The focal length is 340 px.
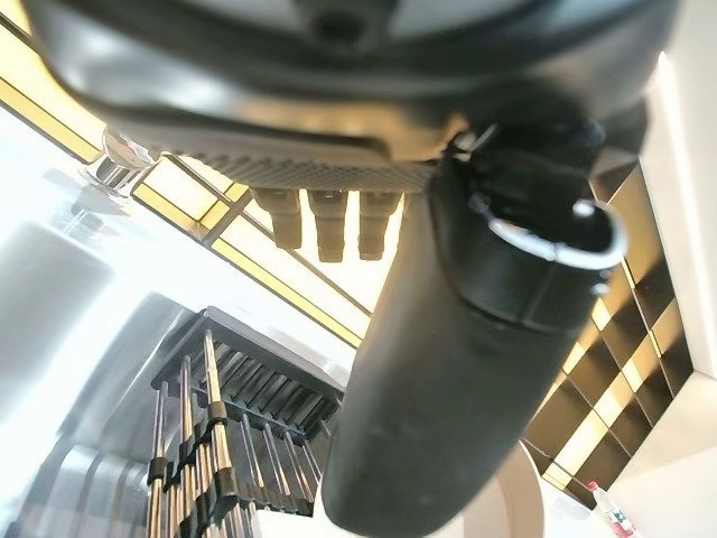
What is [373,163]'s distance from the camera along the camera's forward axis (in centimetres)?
6.1

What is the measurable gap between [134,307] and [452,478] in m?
0.352

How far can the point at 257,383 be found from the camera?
39.9 centimetres

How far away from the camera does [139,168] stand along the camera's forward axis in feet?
1.011

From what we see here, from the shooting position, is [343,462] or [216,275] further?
[216,275]

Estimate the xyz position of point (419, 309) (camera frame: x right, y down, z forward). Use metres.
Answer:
(0.008, 0.004, 0.057)

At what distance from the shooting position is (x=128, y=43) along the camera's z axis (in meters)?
0.040

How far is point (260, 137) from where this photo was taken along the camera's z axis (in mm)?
54

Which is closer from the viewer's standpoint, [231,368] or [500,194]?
[500,194]

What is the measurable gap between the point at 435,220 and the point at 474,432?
0.132 ft

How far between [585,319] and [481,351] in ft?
0.051

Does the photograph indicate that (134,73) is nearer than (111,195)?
Yes

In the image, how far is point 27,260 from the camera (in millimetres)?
279

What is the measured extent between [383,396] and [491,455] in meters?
0.025

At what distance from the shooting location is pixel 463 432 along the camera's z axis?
2.55 inches

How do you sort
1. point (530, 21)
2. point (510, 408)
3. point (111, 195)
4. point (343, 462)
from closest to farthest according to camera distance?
point (530, 21), point (510, 408), point (343, 462), point (111, 195)

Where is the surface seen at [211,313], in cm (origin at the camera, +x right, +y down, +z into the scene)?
(-16.7, 2.7, 35.4)

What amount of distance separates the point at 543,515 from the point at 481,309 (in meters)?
0.300

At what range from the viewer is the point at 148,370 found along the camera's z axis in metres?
0.340

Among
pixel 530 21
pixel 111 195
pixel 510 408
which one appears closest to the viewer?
pixel 530 21

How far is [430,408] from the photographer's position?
0.208 feet

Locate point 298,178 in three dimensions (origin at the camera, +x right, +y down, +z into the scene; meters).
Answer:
(-0.017, -0.024, 0.077)
